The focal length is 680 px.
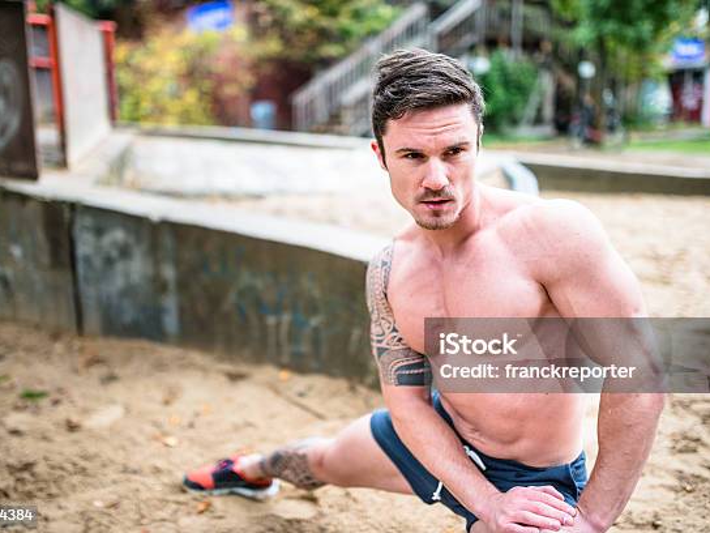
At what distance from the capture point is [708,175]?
764cm

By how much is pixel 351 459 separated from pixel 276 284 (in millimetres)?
1639

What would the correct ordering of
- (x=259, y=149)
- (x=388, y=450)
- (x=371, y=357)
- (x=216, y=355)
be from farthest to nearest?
(x=259, y=149) → (x=216, y=355) → (x=371, y=357) → (x=388, y=450)

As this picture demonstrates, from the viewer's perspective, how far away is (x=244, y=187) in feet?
24.0

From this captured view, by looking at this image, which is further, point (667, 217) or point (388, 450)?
point (667, 217)

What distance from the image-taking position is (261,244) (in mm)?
3945

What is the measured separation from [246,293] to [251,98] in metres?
15.8

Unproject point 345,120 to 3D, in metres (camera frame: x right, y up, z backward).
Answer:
(-0.24, 3.56, -16.55)

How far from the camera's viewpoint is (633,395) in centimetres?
173

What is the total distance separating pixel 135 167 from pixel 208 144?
1942mm

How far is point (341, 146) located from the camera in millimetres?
9148

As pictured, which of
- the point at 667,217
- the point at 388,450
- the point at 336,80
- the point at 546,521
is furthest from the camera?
the point at 336,80

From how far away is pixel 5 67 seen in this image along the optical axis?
16.6 ft

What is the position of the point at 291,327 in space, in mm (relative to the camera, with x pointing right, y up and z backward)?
(-365, -349, -3891)

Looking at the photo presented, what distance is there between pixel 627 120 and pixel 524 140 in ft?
24.9

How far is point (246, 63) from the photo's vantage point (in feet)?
57.9

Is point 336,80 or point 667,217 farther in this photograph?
point 336,80

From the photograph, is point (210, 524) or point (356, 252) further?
point (356, 252)

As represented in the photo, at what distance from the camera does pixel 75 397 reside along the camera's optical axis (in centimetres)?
389

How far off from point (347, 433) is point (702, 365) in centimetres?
186

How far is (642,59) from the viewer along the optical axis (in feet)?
74.0

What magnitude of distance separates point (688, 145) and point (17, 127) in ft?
47.6

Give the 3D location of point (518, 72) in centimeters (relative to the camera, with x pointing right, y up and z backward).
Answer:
(464, 549, -1917)
